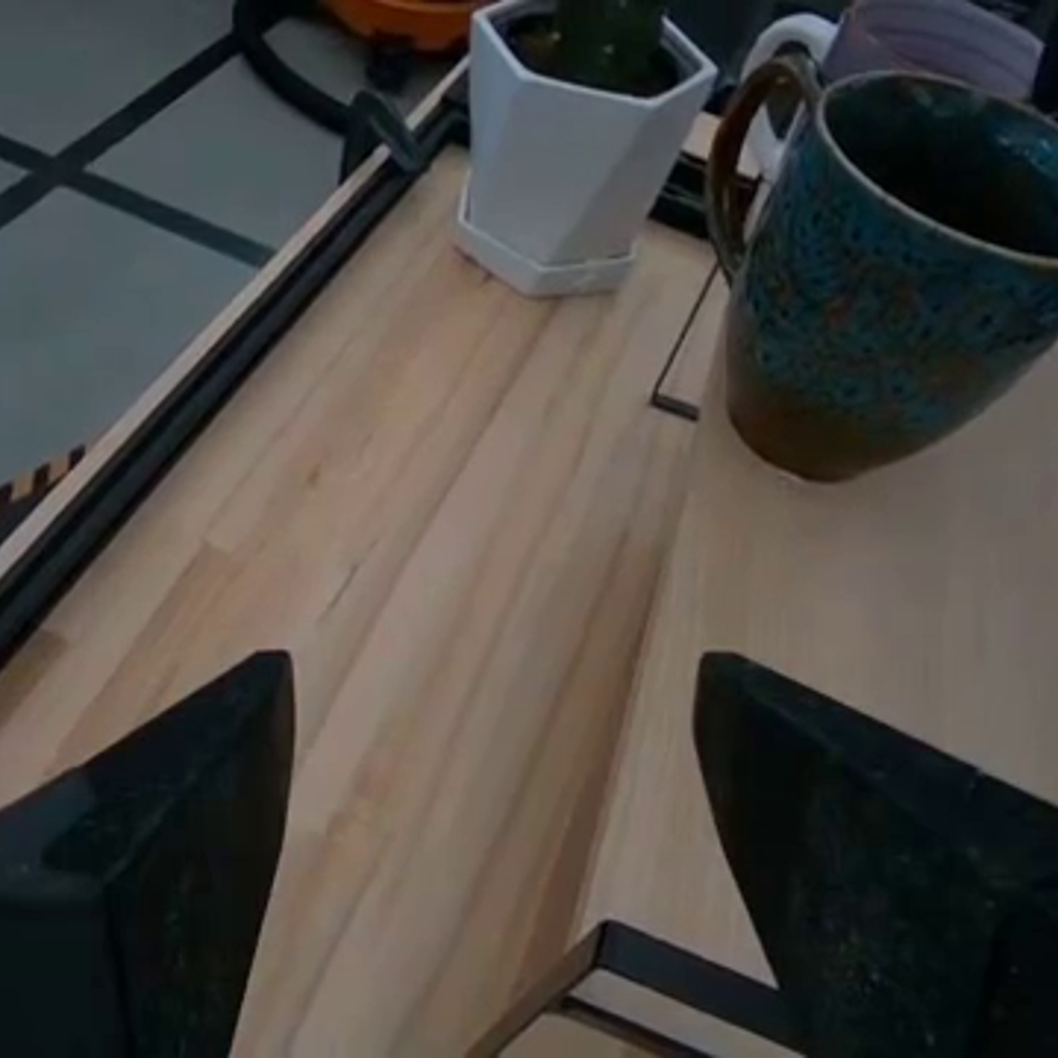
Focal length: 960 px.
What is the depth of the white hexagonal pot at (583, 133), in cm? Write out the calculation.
Actual span ≈ 12.1 cm
Opposite edges: (470, 143), (673, 158)
Span in pixels = √((673 - 470)² + (158 - 143)²) = 204 px
Depth = focal length × actual span / span in pixels = 960 × 12.1 / 204 = 56.9 cm
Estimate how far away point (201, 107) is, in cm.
220.3
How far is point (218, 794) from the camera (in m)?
0.08
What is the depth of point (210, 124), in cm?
216.8
